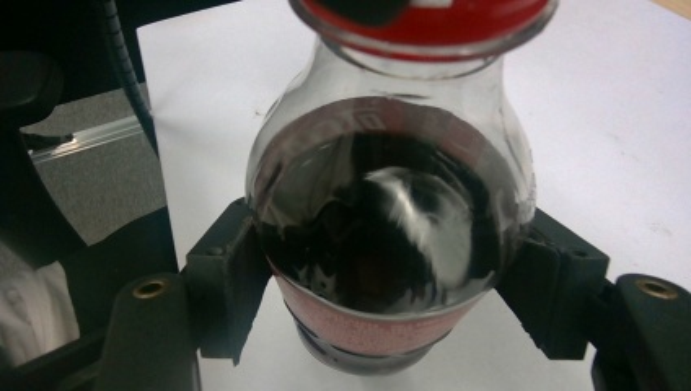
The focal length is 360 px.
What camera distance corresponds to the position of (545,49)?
32.1 centimetres

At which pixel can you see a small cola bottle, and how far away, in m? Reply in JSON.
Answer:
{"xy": [391, 220], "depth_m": 0.068}

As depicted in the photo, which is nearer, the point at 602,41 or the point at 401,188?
the point at 401,188

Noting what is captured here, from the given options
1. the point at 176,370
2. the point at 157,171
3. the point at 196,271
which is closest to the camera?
the point at 176,370

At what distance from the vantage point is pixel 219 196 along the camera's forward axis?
0.246 metres

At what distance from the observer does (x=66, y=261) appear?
0.314 meters

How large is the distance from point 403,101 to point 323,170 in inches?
0.77

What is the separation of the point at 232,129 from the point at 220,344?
23.2 centimetres

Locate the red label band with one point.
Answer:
(375, 334)

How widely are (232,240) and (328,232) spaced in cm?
2.3

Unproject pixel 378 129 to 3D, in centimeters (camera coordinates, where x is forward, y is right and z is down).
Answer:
(6.4, 0.6, -1.2)

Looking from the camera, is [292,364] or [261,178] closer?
[261,178]

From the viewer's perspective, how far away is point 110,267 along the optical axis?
305mm

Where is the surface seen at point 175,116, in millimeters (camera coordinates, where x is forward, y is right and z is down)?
(295, -142, -66)

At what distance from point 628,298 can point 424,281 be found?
0.120 feet

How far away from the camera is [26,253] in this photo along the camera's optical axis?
352 millimetres

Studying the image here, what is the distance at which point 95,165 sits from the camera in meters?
1.013

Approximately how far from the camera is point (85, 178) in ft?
3.228

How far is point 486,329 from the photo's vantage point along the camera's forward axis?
18.6 centimetres
